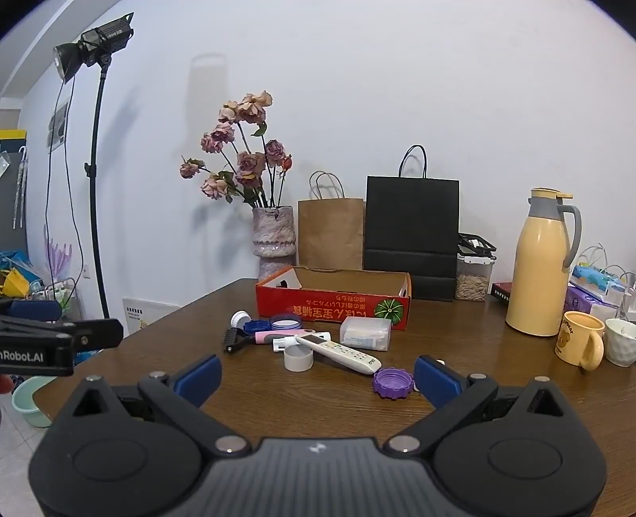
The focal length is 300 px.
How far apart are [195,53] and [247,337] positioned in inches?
47.16

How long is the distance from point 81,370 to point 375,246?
0.76 m

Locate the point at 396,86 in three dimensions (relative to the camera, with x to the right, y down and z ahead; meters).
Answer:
(0.243, -0.631, 0.750)

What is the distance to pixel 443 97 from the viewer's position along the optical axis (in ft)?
2.36

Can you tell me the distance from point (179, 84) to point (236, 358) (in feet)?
3.82

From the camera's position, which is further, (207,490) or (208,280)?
(208,280)

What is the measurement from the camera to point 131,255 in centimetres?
121.2

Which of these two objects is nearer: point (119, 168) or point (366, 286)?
point (366, 286)

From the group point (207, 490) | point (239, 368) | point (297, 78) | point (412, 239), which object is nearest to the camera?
point (207, 490)

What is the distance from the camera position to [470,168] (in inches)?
30.01

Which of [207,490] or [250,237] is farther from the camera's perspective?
[250,237]

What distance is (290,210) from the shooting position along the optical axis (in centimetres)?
87.6

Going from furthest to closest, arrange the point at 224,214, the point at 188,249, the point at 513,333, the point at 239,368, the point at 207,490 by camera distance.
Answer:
1. the point at 188,249
2. the point at 224,214
3. the point at 513,333
4. the point at 239,368
5. the point at 207,490

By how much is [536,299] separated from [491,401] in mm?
591

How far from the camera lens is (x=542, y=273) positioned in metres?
0.49

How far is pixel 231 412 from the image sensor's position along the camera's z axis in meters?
0.34

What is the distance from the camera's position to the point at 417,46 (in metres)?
0.68

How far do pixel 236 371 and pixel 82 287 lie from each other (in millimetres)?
1655

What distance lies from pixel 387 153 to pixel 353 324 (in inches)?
22.88

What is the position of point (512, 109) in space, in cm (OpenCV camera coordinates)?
(61.4, -56.4, 66.1)

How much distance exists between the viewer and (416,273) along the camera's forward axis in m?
0.78

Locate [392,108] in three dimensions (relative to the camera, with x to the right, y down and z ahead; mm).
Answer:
(227, -552, 776)

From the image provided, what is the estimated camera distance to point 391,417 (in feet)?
1.08
